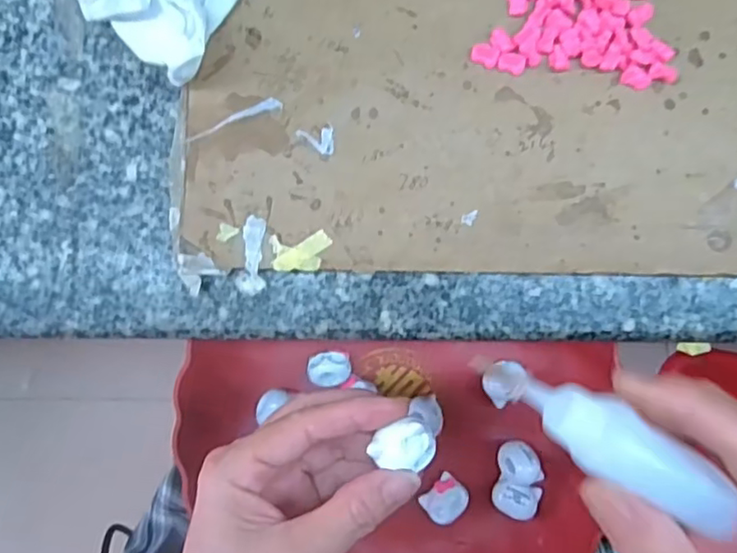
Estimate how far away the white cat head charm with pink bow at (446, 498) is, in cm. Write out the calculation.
Opposite edges: (462, 484), (428, 518)
True size ≈ 2.9 cm
Apparent size = √((462 - 428)² + (518 - 484)²) = 48 px
Focal length ≈ 630 px
Depth = focal length · true size / apparent size = 630 · 2.9 / 48 = 38.1 cm
